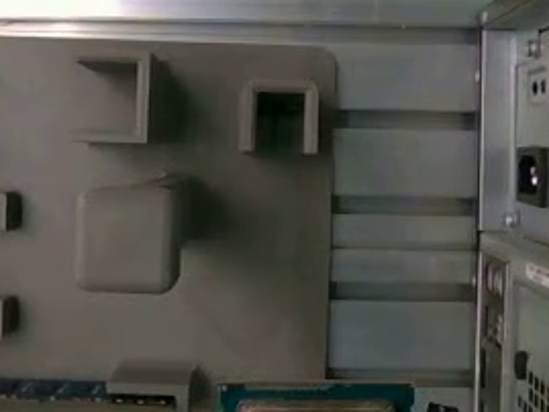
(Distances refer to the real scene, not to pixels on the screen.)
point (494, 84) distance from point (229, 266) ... 146 millimeters.
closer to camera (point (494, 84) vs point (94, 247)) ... Point (94, 247).
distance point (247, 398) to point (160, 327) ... 220 millimeters.
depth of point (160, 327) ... 374 millimeters.
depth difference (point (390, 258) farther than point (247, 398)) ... 220 millimeters.
